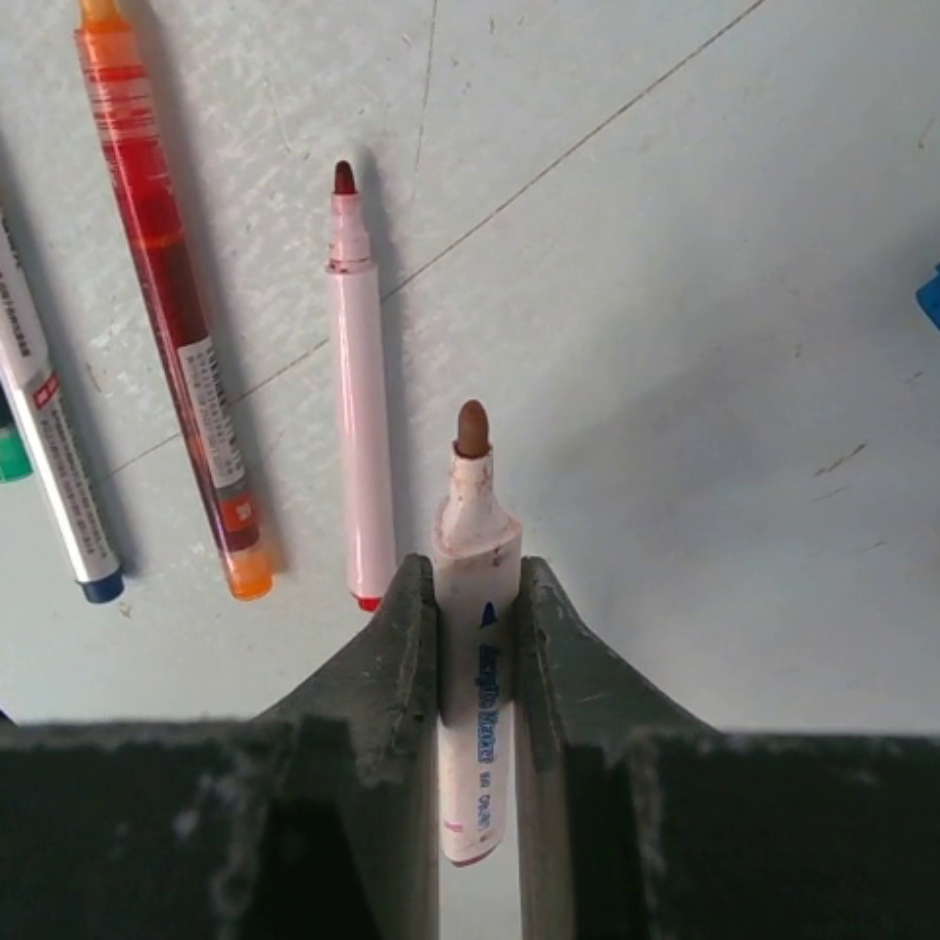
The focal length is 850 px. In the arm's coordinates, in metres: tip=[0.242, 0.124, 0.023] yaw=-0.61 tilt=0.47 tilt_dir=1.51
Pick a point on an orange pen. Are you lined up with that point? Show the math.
Orange pen: pixel (114, 73)
Going straight down, the gripper lands at: (502, 522)
Gap right in the picture ≈ -0.060 m
Gap up in the picture ≈ 0.081 m
Picture right, in the arm's axes = (cos(yaw), sin(yaw)) = (cos(-0.61), sin(-0.61)) = (0.820, -0.573)
Picture up, in the arm's axes = (-sin(yaw), cos(yaw)) = (0.573, 0.820)
Move = gap right × picture right + gap up × picture up = -0.060 × (0.820, -0.573) + 0.081 × (0.573, 0.820) = (-0.003, 0.101) m
New position = tip + move = (0.242, 0.124) + (-0.003, 0.101) = (0.239, 0.225) m
Length of the move = √((-0.003)² + 0.101²) = 0.101 m
Lined up (within 0.02 m)? 0.101 ≥ 0.02, so no
